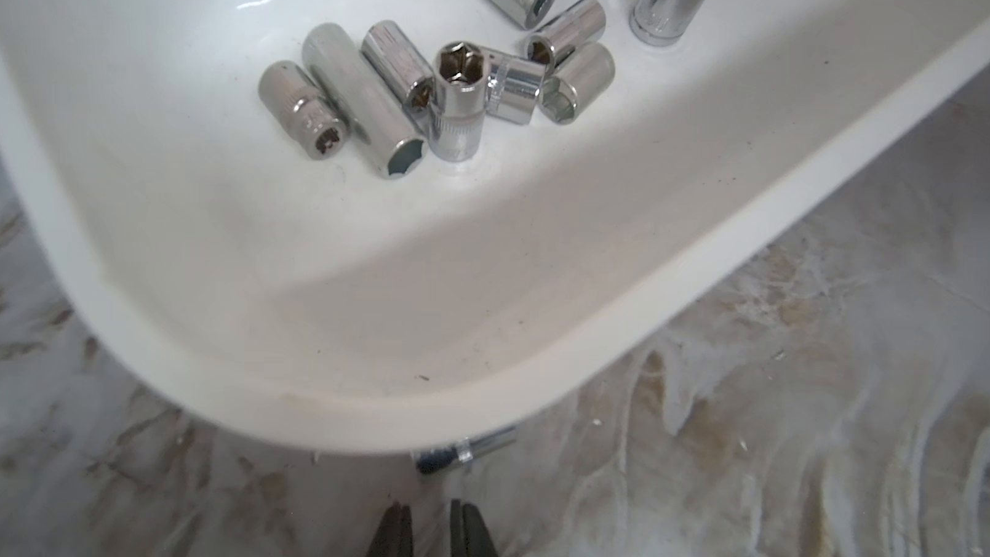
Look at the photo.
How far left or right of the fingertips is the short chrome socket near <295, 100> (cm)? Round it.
Close to 4 cm left.
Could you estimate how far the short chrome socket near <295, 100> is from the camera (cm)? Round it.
About 12 cm from the camera.
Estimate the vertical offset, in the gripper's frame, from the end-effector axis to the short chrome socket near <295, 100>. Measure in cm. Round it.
It's 8 cm up.
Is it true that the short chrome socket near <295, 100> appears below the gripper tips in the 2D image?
No.
